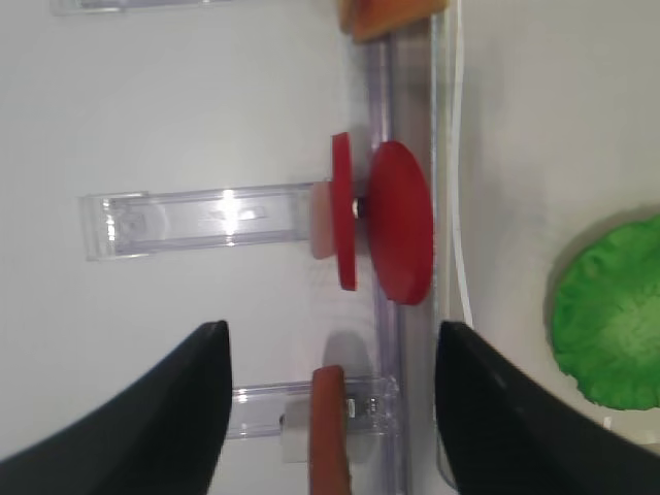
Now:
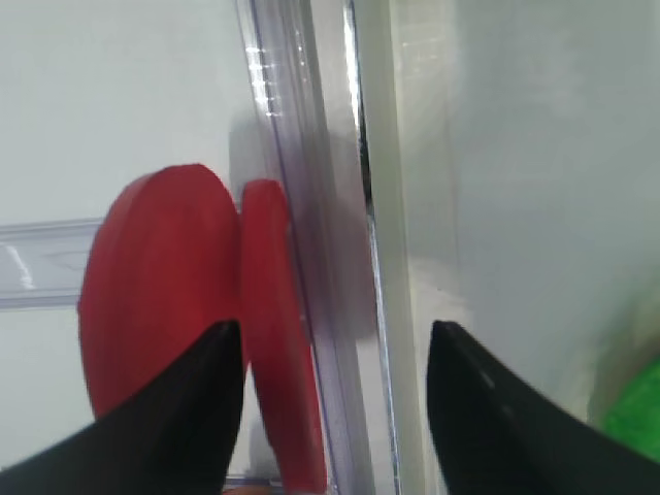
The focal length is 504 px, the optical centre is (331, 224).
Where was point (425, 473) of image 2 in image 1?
hidden
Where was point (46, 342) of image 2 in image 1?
[191, 280]
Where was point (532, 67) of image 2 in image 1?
[506, 102]
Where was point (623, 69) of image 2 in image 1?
[549, 105]
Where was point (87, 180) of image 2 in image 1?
[247, 163]
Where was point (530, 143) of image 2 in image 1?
[506, 142]
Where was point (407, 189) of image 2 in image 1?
[441, 167]
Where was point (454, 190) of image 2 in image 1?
[467, 168]
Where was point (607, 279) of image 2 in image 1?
[550, 220]
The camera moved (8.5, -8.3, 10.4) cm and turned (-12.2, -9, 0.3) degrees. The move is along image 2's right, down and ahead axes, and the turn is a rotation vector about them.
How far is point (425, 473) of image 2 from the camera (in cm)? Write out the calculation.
In image 1: hidden, so can't triangulate
Estimated depth ≈ 21.2 cm
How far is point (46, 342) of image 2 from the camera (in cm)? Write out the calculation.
In image 1: (191, 280)
Lens distortion: small
Without the rotation = (191, 280) rotated by (12.2, 9, -0.3) degrees = (274, 172)
Disparity in x = 274 - 46 = 228 px
Pixels from centre = 274 - 331 = -57 px
Depth = (focal length * move right - pixels from centre * move ahead) / disparity = (504 * 8.5 - (-57) * 10.4) / 228 = (4284 - (-592.8)) / 228 = 4876.8 / 228 = 21.4 cm
